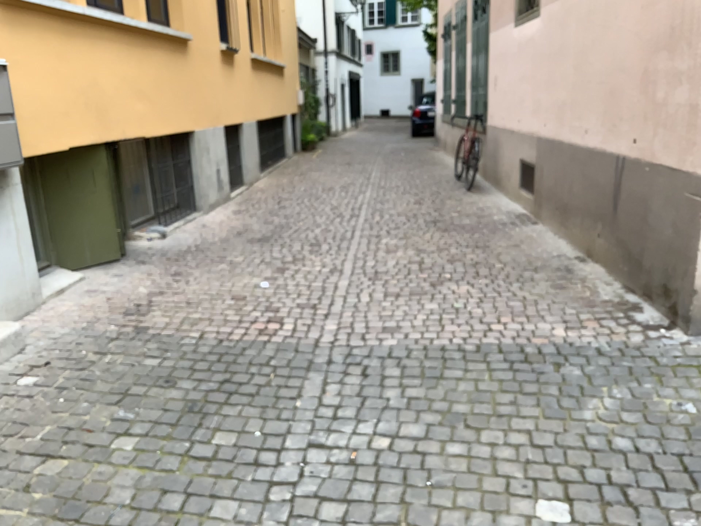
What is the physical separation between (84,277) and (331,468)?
3346 mm

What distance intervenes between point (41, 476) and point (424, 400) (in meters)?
1.70

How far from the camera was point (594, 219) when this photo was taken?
476 centimetres

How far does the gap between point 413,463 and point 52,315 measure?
2.82 meters

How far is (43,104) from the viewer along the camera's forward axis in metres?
4.20

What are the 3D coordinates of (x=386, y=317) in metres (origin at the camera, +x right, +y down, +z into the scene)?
(0.28, 0.37, 3.98)

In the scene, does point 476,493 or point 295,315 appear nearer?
point 476,493

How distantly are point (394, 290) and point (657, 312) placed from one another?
5.84ft

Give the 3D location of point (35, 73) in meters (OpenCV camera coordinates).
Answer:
(-2.16, -1.32, 4.11)

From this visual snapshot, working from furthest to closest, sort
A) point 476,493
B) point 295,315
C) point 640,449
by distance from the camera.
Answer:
point 295,315, point 640,449, point 476,493

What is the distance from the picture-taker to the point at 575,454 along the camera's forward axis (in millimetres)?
2387

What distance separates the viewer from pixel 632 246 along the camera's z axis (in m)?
4.01

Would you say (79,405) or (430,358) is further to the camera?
(430,358)

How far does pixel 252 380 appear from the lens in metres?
3.16

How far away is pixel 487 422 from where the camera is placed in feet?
8.76

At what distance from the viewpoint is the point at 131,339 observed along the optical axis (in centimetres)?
363

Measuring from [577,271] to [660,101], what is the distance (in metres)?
1.52

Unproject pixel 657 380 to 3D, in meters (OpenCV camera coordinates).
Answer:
(1.55, 0.58, 2.92)

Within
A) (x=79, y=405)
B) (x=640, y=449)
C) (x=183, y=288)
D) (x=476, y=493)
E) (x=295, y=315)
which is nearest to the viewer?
(x=476, y=493)

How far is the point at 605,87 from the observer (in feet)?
14.7

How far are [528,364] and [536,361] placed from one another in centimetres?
6

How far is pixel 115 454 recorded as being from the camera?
8.14ft

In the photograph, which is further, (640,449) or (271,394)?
(271,394)
